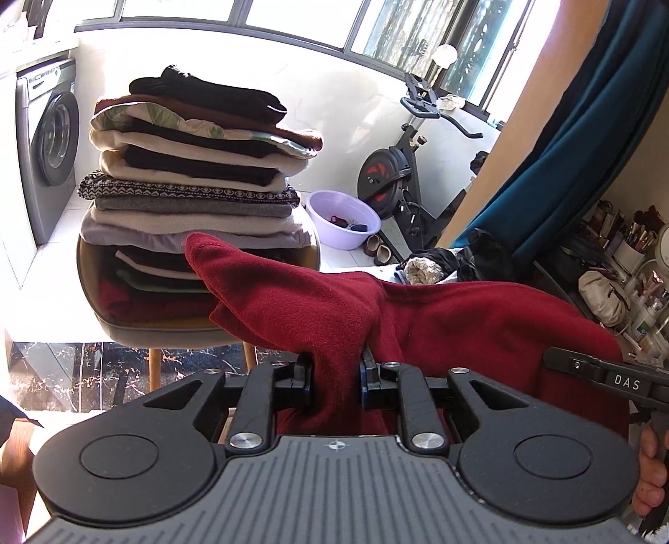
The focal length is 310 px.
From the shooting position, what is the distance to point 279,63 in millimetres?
1498

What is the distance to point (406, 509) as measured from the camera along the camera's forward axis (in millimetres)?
42

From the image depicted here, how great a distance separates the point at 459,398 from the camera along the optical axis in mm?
82

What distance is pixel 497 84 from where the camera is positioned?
1532 millimetres

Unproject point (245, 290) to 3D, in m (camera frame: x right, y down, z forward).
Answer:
(-0.042, 0.005, 0.142)

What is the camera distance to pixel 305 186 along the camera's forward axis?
2.172 metres

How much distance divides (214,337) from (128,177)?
38.4cm

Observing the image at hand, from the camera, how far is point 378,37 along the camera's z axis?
1650mm

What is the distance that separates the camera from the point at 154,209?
524 mm

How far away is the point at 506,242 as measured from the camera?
90.1 cm

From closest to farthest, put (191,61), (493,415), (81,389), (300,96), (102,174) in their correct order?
1. (493,415)
2. (102,174)
3. (81,389)
4. (191,61)
5. (300,96)

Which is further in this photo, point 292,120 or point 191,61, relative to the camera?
point 292,120

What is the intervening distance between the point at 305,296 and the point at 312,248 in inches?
22.62

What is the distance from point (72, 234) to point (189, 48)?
1.194 m

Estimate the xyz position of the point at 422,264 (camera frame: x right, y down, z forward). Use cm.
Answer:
(22.3, -3.9, 78.7)

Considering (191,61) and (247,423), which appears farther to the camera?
(191,61)

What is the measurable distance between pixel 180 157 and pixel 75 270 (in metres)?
1.030
